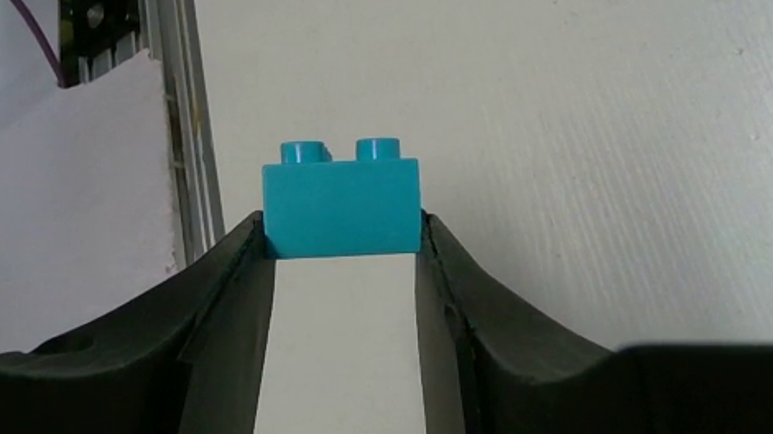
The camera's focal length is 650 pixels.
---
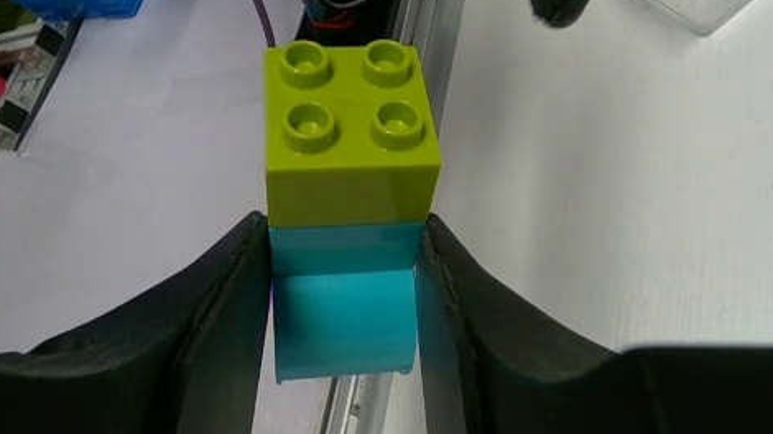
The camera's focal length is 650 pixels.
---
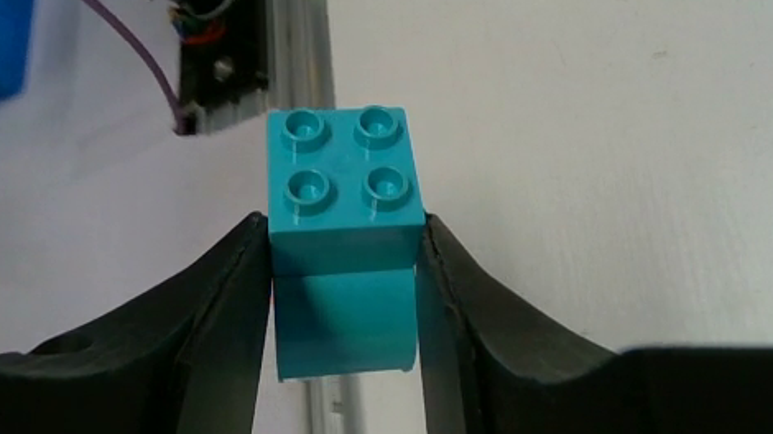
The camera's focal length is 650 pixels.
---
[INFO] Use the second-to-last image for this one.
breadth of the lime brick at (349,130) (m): 0.031
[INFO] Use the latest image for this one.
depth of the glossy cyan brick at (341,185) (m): 0.135
